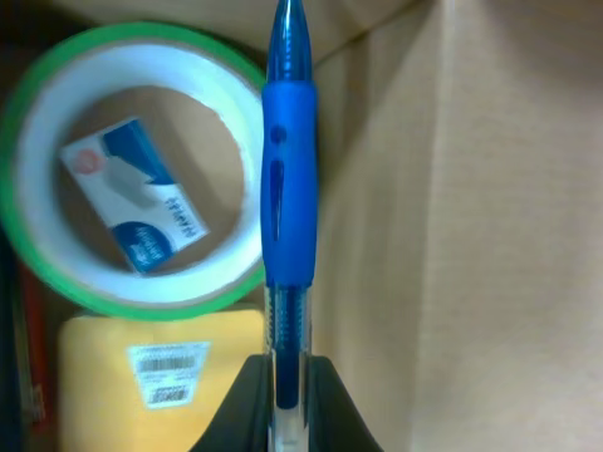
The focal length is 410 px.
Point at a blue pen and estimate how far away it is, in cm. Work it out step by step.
Position in the image: (289, 195)
Edge pixels: (261, 225), (315, 225)
Span in the image = 315 - 261 = 54 px
Physical span: about 1.1 cm
Distance = focal length * physical span / span in the image = 410 * 1.1 / 54 = 8.4 cm
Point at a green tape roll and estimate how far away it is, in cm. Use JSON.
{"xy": [138, 32], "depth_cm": 11.7}
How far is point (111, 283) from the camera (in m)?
0.128
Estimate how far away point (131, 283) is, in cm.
13.4
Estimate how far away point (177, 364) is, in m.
0.165
